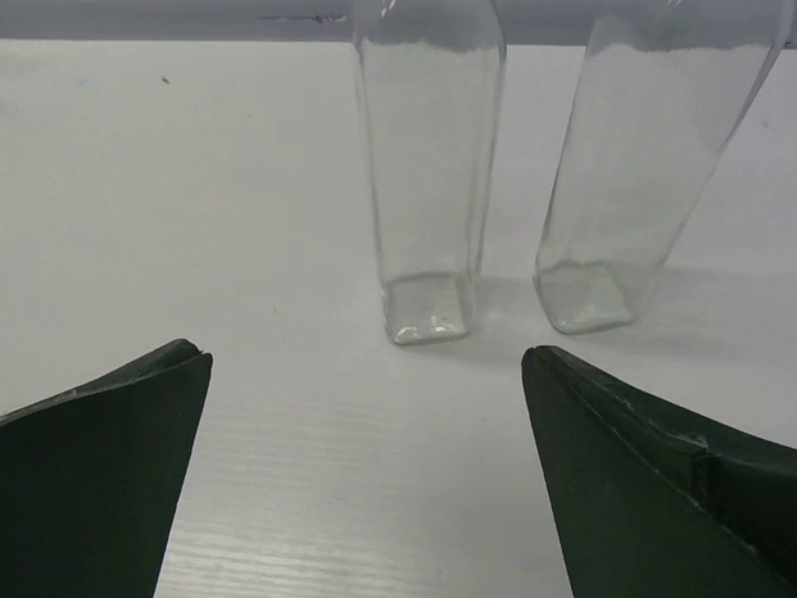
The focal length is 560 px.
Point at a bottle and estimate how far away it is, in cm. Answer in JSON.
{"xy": [428, 27], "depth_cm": 18.7}
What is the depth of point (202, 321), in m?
0.354
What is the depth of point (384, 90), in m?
0.210
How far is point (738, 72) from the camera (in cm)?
19.9
